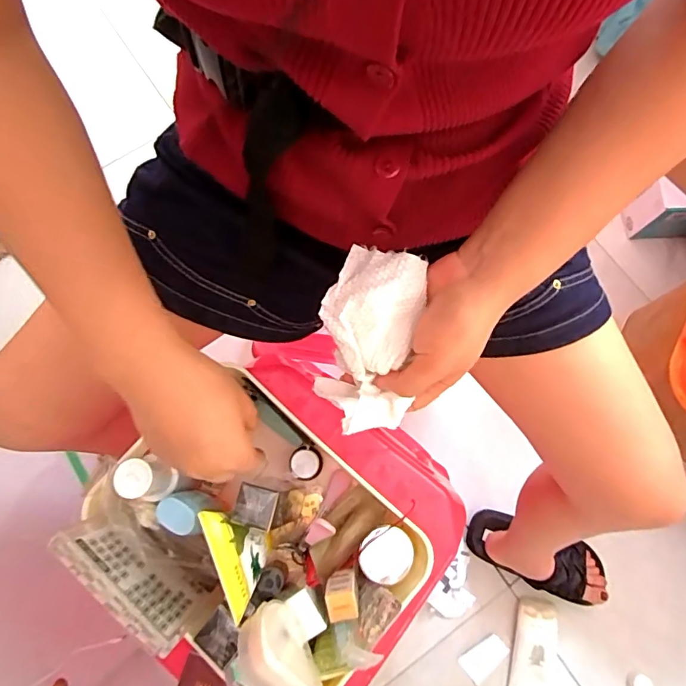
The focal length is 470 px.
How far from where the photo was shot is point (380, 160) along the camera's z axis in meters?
0.281

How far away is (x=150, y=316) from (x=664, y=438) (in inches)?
18.06

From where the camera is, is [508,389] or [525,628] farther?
[525,628]

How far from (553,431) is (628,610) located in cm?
61.9

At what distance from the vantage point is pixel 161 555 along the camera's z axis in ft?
1.241

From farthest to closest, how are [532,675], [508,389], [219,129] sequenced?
[532,675] > [508,389] > [219,129]

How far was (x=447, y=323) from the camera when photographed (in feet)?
0.950

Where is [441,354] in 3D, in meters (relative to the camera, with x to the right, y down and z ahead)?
(0.062, 0.007, 0.292)

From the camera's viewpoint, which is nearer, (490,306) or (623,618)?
(490,306)

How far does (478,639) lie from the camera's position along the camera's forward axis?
85.8 centimetres

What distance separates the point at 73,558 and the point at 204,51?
1.128 ft

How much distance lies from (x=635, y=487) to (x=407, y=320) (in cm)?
30.5

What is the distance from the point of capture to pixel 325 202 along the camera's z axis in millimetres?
310

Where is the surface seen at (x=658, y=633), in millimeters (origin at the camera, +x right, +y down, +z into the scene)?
(564, 517, 837)

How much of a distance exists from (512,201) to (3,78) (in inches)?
11.17

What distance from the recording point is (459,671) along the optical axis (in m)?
0.853

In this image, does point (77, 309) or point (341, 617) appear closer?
point (77, 309)

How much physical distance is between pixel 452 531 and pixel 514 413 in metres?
0.135

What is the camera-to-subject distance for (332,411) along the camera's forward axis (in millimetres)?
489

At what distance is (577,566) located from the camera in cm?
79.3

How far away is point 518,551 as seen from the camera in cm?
72.4

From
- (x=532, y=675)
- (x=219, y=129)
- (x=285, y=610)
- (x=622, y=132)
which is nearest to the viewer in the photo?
(x=622, y=132)

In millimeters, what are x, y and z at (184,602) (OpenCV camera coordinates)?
(-125, 205, 379)
